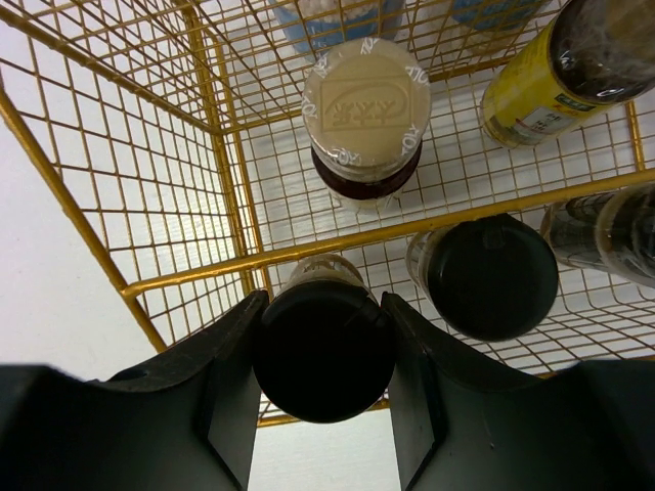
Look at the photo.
> How wide do my fingers need to spread to hold the short dark jar? I need it in centimeters.
Approximately 3.9 cm
> closer to camera: the short dark jar or the slim yellow bottle?
The short dark jar
> I want the one farther from the camera, the blue-labelled container or the pale sealed lid.
The blue-labelled container
